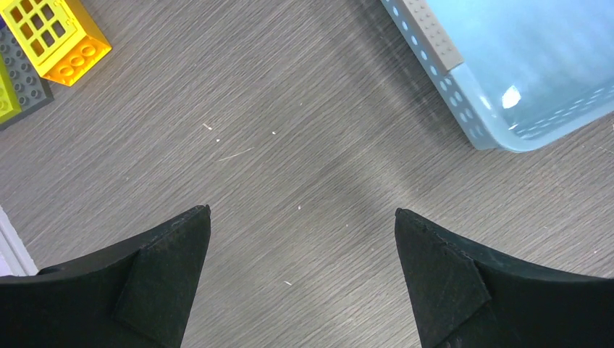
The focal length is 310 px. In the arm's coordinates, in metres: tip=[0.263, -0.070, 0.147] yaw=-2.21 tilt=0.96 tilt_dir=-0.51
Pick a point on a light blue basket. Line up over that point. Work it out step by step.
Light blue basket: at (515, 56)
Where the gripper would land: (331, 207)
Error right in the picture ≈ 0.156 m
Error up in the picture ≈ 0.124 m
Picture right, in the arm's axes = (cos(yaw), sin(yaw)) = (cos(-2.21), sin(-2.21)) = (-0.597, -0.803)
Picture up, in the arm's axes = (-sin(yaw), cos(yaw)) = (0.803, -0.597)
Move = error right × picture right + error up × picture up = 0.156 × (-0.597, -0.803) + 0.124 × (0.803, -0.597) = (0.006, -0.199) m
Target = tip + move = (0.263, -0.070) + (0.006, -0.199) = (0.269, -0.269) m
Length of the move = √(0.006² + (-0.199)²) = 0.199 m
Lined up already (within 0.02 m)? 0.199 ≥ 0.02, so no
